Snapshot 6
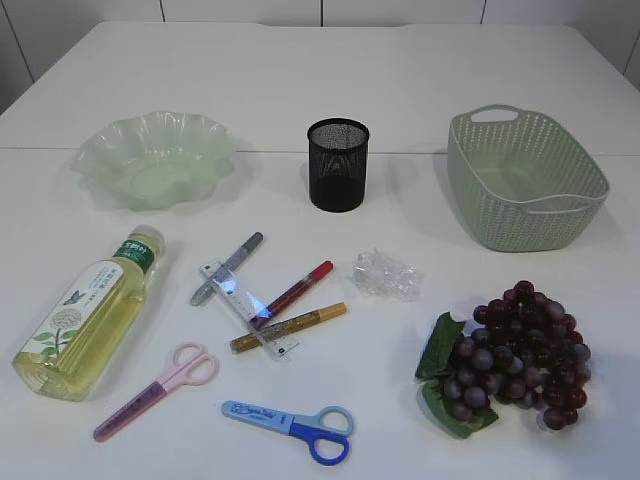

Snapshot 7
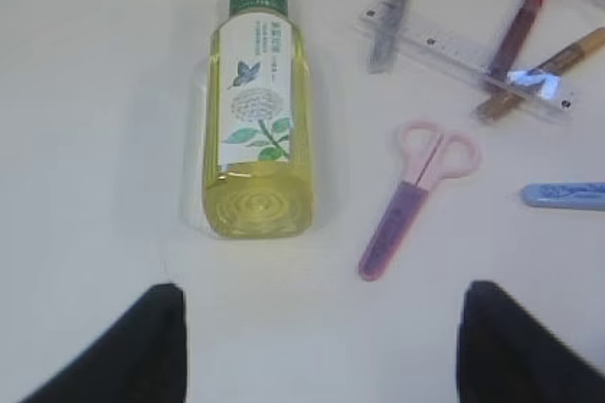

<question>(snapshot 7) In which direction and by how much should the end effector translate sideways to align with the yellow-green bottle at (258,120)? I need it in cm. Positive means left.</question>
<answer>3.2</answer>
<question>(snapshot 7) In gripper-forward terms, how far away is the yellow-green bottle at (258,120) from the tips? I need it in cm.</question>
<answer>26.4</answer>
